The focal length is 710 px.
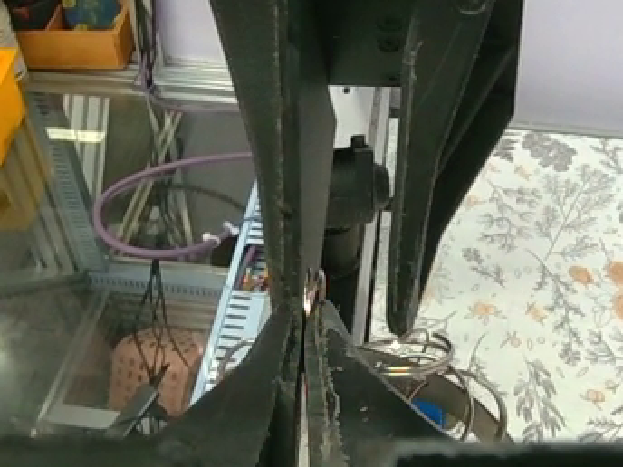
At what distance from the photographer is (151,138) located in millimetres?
791

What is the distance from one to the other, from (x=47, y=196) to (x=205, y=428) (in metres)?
0.692

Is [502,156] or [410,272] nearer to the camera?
[410,272]

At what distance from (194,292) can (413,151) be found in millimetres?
505

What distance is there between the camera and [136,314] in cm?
62.0

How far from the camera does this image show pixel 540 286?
0.640 metres

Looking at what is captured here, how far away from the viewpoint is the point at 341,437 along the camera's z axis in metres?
0.077

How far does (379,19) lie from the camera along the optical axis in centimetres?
16.1

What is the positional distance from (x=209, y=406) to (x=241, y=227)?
608mm

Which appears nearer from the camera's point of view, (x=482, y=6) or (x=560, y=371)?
(x=482, y=6)

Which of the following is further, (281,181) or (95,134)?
(95,134)

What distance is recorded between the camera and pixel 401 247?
0.159 m

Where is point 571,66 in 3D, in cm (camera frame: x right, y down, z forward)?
(29.8, -19.2, 80.9)

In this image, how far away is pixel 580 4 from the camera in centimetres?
75.4

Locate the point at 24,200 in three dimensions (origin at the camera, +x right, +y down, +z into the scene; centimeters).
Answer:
(-29.2, -3.4, 71.9)

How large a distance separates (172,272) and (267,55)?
0.518 metres

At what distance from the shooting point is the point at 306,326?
12.6 centimetres

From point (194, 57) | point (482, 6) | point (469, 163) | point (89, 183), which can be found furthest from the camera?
point (194, 57)

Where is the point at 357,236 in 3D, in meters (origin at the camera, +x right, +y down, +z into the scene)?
(0.039, 0.002, 0.604)

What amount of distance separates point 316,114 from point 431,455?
5.66 inches

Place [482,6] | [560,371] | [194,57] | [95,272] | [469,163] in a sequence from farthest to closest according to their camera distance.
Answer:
[194,57] → [95,272] → [560,371] → [469,163] → [482,6]

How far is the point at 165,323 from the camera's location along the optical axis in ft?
2.009

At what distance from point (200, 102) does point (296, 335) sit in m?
0.765
